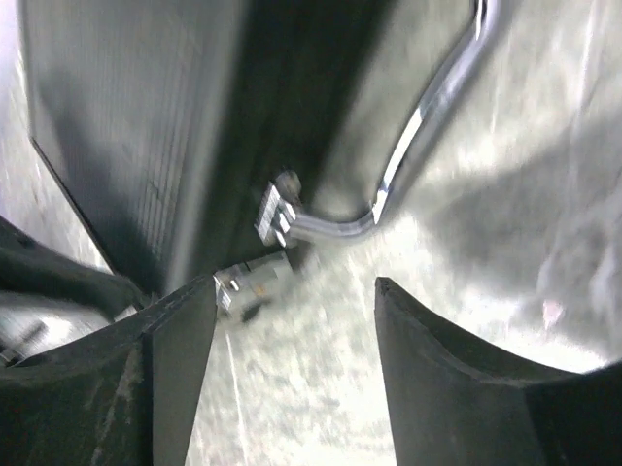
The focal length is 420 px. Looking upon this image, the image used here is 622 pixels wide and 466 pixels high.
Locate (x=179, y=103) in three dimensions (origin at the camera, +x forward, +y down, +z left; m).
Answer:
(0.143, -0.044, 0.045)

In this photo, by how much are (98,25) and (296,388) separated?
0.209m

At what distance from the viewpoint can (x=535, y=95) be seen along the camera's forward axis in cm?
12.3

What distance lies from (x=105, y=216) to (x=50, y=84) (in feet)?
0.281

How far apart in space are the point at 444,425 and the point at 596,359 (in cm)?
8.9

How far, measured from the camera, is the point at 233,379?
303mm

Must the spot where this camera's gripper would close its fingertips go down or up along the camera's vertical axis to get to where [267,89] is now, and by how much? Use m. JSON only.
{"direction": "up", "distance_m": 0.064}

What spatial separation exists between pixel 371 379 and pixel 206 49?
15.8cm

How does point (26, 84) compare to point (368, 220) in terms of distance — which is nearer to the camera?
point (368, 220)

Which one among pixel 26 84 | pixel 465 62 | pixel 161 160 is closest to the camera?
pixel 465 62

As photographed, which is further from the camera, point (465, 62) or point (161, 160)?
point (161, 160)

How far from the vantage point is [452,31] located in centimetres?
13.5

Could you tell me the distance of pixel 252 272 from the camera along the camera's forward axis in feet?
0.639

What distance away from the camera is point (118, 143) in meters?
0.188

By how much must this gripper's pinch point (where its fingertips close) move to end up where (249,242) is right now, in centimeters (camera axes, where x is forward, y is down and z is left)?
(3.3, -1.4, 2.1)

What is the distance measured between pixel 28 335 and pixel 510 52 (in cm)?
22.9

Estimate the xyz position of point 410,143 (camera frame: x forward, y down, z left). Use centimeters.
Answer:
(15.0, -3.2, -3.5)

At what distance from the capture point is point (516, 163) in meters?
0.132

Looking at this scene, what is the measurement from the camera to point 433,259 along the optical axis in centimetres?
16.1

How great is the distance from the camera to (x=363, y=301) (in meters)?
0.193

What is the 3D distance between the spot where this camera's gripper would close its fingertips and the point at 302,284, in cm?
7.2

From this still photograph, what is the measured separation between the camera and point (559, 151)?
0.122 metres

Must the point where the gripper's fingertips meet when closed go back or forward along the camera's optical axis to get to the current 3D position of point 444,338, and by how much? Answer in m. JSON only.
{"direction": "back", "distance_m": 0.061}

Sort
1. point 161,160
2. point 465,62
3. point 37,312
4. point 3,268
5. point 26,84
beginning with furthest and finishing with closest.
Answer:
point 26,84
point 3,268
point 37,312
point 161,160
point 465,62

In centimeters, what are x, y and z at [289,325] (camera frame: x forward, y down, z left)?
(23.8, 5.2, 1.2)

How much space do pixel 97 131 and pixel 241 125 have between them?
103mm
